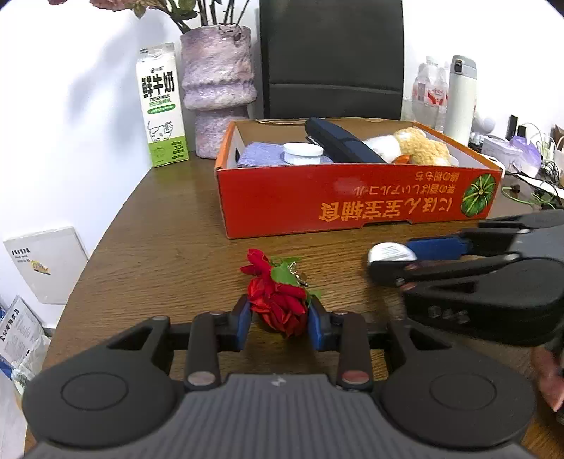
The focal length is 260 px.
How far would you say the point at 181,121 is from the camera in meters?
0.420

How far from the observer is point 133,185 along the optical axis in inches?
22.32

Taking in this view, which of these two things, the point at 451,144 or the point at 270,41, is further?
the point at 270,41

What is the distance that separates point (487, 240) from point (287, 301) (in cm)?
14.8

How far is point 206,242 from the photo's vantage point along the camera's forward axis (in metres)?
0.249

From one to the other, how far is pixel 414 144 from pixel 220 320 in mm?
312

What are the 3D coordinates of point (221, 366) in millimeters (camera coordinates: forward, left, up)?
(145, 36, -80)

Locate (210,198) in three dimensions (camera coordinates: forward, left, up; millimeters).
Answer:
(324, 87, 48)

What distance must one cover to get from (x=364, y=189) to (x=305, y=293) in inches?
5.22

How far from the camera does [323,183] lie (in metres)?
0.218

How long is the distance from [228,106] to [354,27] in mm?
270

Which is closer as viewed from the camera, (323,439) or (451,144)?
(323,439)

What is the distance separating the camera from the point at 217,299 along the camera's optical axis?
190 millimetres

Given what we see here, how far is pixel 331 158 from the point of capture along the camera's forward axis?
0.276 m

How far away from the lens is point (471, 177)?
225mm

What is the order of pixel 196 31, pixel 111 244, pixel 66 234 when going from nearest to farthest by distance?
pixel 111 244
pixel 196 31
pixel 66 234

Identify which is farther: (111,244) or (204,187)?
(204,187)

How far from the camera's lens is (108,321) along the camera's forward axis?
0.553ft

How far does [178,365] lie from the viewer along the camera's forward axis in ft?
0.469

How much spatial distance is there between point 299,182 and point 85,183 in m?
0.618

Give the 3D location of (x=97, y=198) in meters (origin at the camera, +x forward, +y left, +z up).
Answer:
(0.569, 0.481, 0.099)

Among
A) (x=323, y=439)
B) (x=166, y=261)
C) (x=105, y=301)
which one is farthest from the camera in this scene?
(x=166, y=261)

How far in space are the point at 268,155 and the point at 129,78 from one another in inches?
16.99
